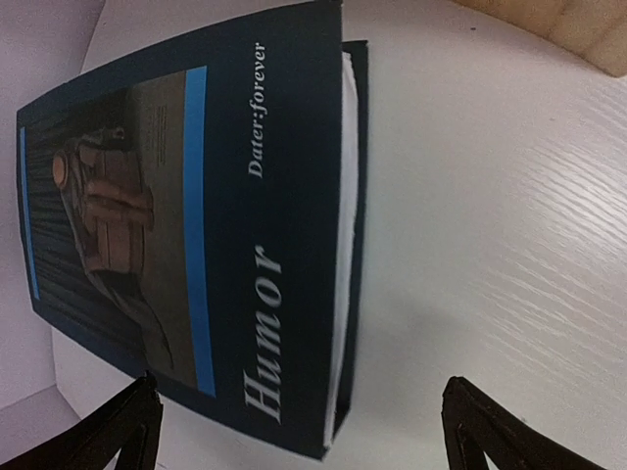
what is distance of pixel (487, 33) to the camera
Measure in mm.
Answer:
About 104mm.
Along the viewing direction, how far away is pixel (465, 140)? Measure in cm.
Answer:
About 11.5cm.
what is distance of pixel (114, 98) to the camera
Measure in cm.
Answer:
About 13.5cm.
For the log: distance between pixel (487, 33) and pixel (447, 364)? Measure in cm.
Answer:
About 14.0cm.
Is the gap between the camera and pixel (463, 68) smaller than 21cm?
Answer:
Yes.
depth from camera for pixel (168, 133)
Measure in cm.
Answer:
About 12.3cm.
